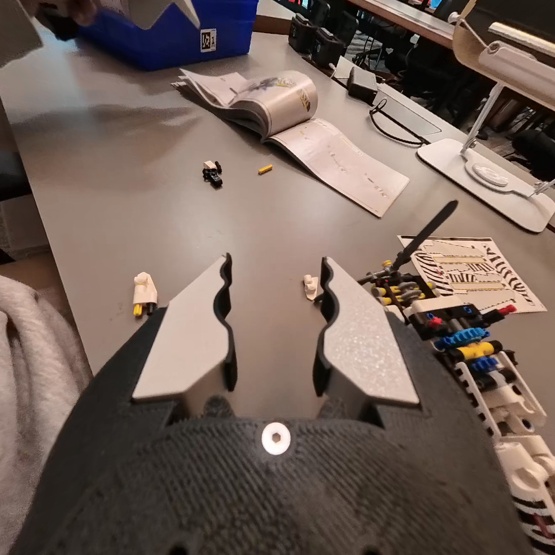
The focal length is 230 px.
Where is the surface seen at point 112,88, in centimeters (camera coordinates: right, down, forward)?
(-22.8, -26.0, 32.0)

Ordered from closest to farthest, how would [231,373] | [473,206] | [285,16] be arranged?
[231,373] → [473,206] → [285,16]

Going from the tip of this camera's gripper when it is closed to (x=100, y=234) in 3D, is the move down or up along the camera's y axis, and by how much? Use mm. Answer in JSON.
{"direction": "up", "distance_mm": 22}

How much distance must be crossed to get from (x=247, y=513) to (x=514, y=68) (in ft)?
1.553

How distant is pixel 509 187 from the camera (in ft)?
1.292

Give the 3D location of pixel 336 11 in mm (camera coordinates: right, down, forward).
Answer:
(443, -1991, 1746)

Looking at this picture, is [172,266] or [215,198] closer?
[172,266]

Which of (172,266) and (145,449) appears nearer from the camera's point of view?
(145,449)

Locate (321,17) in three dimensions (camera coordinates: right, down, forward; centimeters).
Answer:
(10.8, -64.0, 57.2)

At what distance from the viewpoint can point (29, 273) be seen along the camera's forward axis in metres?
0.175

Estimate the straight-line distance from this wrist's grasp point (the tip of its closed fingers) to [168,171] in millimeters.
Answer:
185

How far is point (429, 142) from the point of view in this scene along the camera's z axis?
1.495 ft

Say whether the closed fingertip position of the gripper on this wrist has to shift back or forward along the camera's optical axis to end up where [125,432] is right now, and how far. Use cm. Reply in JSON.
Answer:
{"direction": "back", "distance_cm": 9.8}

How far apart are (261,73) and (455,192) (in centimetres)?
42.8

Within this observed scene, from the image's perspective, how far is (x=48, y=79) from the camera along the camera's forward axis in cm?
30.0

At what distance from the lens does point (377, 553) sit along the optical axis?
3.7 centimetres

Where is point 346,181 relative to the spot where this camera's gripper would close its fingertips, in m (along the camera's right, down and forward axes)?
(0.092, -0.114, 0.160)

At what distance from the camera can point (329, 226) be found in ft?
0.851

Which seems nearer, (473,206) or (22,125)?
(22,125)

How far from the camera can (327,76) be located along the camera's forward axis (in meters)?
0.544

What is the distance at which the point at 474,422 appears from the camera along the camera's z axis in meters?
0.056

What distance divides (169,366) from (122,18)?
1.634 feet

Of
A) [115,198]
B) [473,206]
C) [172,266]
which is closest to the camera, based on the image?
[172,266]

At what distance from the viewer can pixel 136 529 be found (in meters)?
0.038

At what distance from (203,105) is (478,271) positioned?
0.431 meters

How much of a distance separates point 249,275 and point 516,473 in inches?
7.58

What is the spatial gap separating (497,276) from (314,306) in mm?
237
